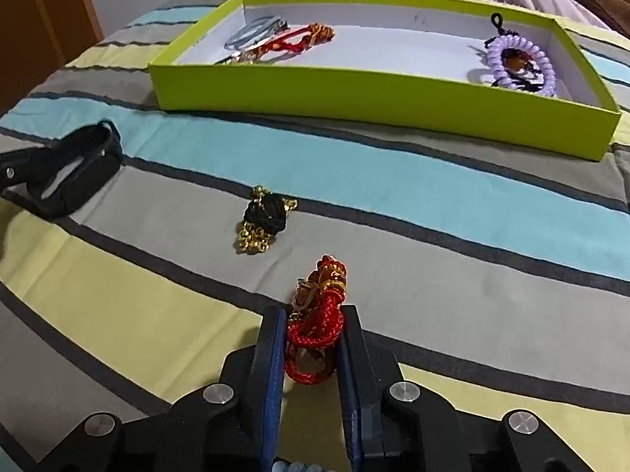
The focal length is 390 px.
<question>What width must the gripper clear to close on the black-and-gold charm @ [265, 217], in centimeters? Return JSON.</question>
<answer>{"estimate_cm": 1.7}</answer>
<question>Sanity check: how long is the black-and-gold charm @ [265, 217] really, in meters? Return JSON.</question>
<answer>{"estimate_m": 0.027}</answer>
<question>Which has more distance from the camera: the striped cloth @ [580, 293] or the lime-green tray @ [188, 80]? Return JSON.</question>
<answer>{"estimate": "lime-green tray"}</answer>
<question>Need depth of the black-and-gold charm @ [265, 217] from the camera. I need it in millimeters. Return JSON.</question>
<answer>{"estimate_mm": 158}</answer>
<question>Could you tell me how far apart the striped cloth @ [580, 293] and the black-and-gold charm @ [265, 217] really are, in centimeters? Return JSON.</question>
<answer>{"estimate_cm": 13.6}</answer>
